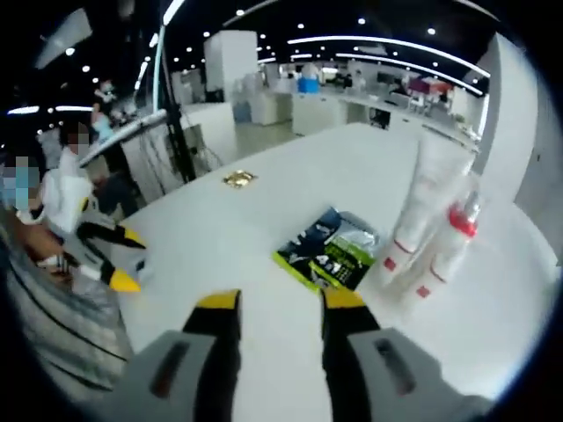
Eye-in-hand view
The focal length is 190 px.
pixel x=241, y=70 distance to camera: 3.20m.
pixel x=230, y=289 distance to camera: 0.21m.
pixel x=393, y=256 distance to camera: 0.16m.
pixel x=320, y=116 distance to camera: 2.33m.
